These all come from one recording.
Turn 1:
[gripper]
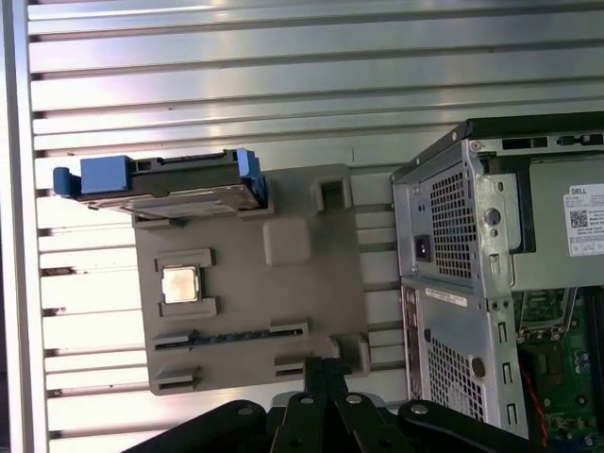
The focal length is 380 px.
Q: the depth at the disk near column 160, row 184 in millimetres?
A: about 221 mm
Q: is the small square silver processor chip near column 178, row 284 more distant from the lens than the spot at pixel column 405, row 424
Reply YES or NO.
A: YES
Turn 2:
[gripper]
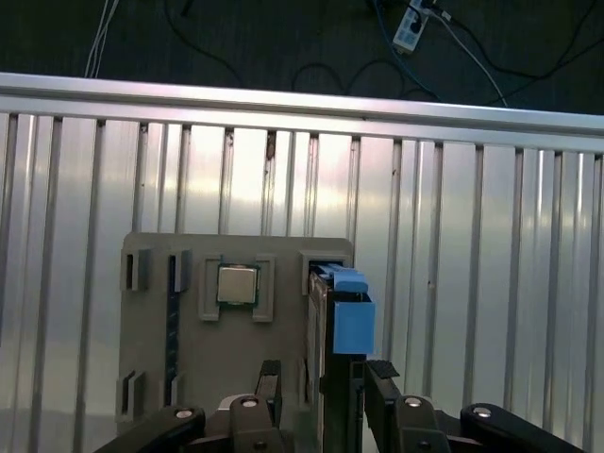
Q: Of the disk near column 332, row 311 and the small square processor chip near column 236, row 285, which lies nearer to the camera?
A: the disk
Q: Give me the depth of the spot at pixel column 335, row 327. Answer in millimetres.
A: about 188 mm
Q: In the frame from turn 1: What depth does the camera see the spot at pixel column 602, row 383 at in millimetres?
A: about 357 mm
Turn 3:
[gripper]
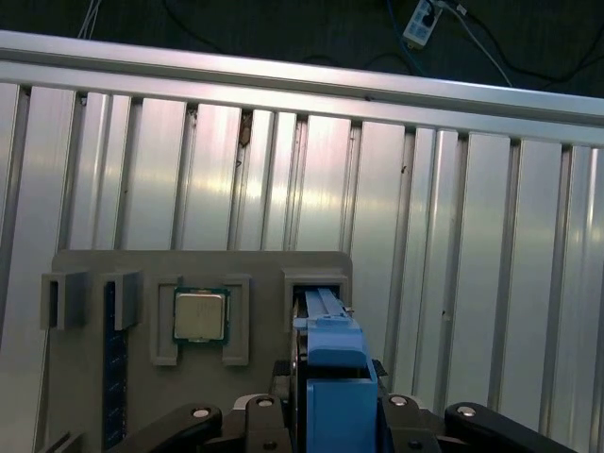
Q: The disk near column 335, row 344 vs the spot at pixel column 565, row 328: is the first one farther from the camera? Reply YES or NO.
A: NO
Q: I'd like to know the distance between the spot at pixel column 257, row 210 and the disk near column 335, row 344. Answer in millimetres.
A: about 166 mm
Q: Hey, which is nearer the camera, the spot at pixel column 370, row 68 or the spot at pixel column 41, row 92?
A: the spot at pixel column 41, row 92
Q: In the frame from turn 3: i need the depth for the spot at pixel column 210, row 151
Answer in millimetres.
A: about 269 mm
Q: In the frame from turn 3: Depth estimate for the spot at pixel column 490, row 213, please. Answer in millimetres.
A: about 275 mm
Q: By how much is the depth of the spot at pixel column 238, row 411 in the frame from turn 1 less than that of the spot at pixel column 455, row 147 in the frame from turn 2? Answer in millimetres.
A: 252 mm
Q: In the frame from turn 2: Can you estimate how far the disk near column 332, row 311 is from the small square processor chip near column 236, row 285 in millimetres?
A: about 153 mm
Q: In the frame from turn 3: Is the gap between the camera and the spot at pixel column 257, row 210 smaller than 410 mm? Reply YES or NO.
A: YES
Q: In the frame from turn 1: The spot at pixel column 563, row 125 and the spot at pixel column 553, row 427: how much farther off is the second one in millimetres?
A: about 145 mm
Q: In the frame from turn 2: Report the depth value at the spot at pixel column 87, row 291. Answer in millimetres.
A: about 342 mm
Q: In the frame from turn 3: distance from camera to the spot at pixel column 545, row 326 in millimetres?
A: about 273 mm
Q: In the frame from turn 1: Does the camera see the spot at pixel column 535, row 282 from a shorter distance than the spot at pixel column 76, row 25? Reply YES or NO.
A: YES
